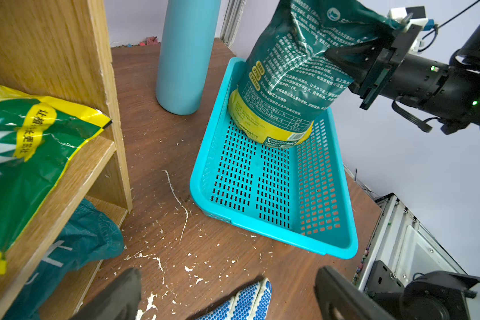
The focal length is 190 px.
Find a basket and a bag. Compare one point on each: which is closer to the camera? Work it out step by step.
Basket: at (277, 191), depth ≈ 41.8 cm
Bag: at (290, 83), depth ≈ 32.7 cm
Compare the depths: 32.7 < 41.8
Closer to the camera: bag
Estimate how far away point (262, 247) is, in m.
0.346
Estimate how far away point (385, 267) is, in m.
0.407
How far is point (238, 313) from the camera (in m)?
0.268
